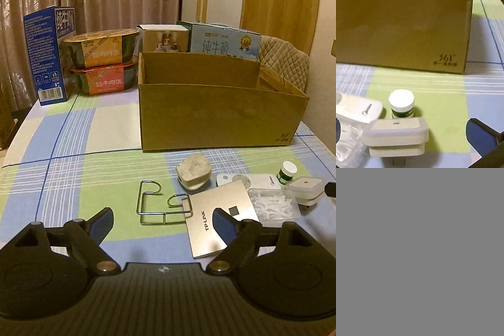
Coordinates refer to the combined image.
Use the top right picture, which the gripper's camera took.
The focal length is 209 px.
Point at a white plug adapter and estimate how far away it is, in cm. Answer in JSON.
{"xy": [397, 135], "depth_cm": 18.4}
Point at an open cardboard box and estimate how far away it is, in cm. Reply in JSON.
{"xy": [376, 28], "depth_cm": 29.7}
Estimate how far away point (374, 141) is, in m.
0.18
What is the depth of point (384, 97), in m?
0.30
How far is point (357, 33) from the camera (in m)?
0.31
